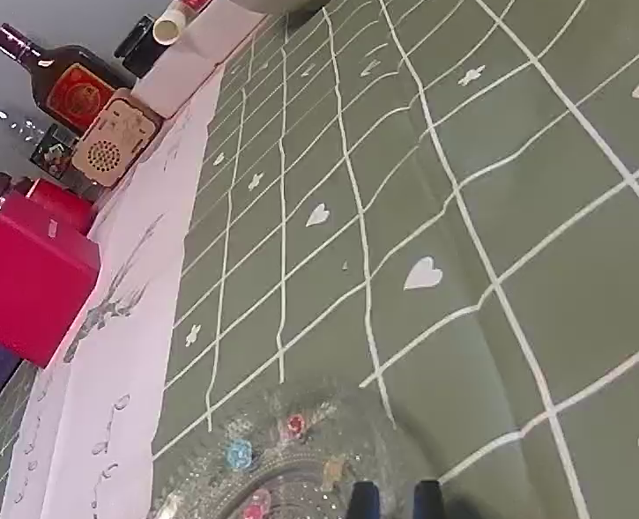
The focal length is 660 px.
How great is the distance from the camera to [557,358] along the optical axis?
0.512ft

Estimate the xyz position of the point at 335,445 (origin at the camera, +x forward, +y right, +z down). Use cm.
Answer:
(17.6, 0.4, 5.1)

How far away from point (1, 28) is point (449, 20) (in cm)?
64.3

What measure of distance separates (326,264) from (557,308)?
0.411 ft

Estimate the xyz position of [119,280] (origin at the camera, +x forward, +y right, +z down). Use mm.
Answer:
(530, -166, 14)

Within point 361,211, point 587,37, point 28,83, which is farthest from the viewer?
point 28,83

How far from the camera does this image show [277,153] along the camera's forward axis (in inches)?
15.77

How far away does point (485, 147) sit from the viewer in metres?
0.229

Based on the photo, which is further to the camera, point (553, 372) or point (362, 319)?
point (362, 319)

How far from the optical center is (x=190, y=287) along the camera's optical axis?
38.7 centimetres

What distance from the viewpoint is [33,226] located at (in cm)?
58.8

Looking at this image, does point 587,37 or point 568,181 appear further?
point 587,37

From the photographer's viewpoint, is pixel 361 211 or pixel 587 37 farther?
pixel 361 211

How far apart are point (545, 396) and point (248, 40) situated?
1.982 feet

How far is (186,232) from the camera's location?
457 millimetres

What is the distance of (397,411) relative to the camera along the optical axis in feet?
0.617

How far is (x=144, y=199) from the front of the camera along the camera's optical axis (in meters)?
0.614

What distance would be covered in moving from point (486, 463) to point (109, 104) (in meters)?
0.723

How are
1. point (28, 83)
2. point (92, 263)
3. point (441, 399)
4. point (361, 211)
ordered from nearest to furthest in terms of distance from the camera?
point (441, 399) < point (361, 211) < point (92, 263) < point (28, 83)

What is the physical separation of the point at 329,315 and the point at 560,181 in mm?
102

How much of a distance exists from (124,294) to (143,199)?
15.7 centimetres

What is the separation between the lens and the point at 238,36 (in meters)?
0.705

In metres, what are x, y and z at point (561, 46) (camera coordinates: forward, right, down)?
(0.227, 0.088, -0.082)
